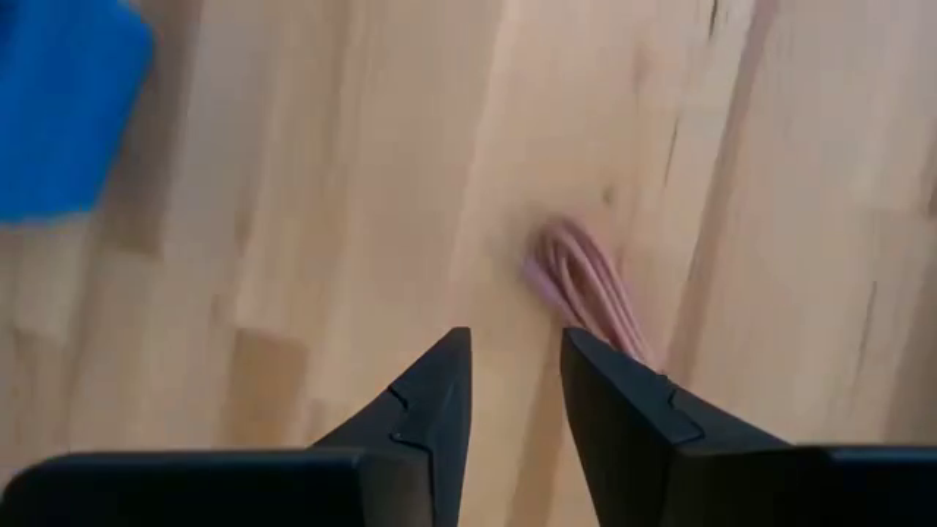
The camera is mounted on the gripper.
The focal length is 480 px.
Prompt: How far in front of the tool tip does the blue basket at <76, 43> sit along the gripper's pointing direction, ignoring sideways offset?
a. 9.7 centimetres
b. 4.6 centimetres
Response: a.

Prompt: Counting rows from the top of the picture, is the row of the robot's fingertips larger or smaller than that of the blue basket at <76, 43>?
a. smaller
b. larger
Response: b.

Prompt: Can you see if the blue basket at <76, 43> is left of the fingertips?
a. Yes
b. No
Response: a.

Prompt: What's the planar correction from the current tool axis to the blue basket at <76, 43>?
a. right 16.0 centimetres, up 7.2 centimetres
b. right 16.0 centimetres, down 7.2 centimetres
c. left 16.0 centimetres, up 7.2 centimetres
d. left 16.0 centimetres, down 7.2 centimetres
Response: c.

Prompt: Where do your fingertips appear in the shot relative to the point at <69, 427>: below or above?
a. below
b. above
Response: b.

